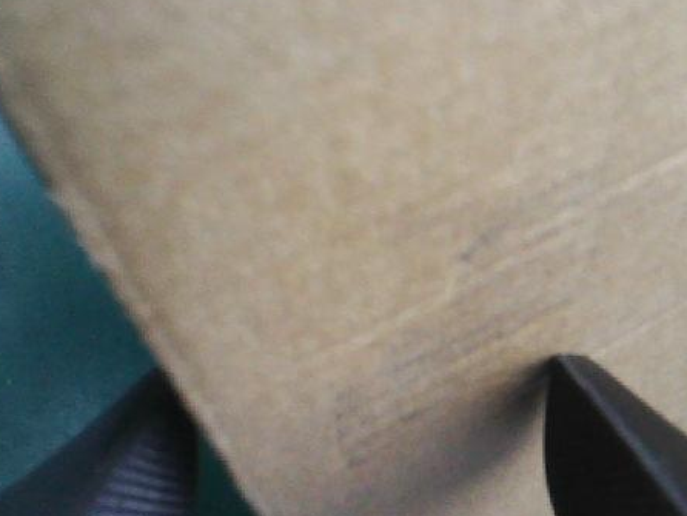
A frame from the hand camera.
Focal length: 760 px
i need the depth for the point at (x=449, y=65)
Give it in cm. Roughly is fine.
That's 8 centimetres.

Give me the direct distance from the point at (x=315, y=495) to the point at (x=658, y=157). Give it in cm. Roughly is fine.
I'd say 7 centimetres.

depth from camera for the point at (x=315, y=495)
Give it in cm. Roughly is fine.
Close to 11 centimetres.

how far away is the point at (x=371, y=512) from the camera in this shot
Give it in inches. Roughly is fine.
I'd estimate 5 inches.

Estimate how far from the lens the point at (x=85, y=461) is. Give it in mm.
I'd estimate 89 millimetres.

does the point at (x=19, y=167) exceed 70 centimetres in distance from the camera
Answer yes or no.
no

